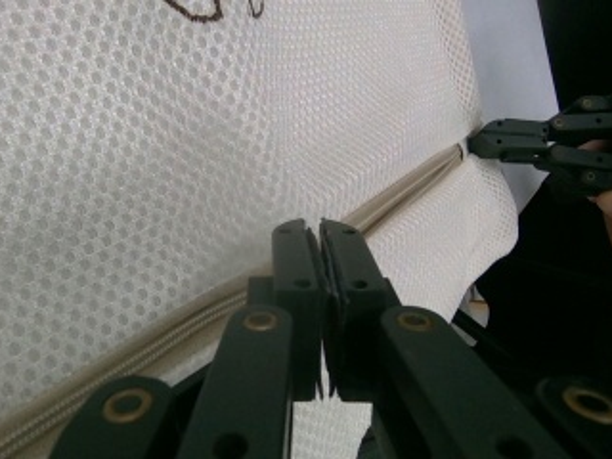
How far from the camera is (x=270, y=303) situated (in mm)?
84

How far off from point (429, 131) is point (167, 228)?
0.167m

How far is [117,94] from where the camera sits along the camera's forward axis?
0.359ft

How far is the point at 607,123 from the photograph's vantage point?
25.7 cm

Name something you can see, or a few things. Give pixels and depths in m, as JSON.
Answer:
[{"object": "zipper tape", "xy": [404, 188], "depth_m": 0.215}]

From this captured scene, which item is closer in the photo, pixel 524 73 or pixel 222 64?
pixel 222 64

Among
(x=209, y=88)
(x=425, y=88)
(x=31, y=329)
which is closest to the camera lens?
(x=31, y=329)

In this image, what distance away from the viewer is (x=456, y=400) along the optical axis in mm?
55

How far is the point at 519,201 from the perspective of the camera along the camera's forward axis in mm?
335

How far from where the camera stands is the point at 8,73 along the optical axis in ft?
0.300

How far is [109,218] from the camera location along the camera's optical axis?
107mm

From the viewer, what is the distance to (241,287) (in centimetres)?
12.5

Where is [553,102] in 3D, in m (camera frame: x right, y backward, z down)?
(0.238, -0.419, -0.123)

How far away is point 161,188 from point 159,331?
0.043 metres

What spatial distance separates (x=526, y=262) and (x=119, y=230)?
0.522 meters

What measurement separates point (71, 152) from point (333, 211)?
0.335ft

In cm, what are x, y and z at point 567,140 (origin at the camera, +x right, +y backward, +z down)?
(16.1, -26.9, -5.5)

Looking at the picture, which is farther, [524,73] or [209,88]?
[524,73]
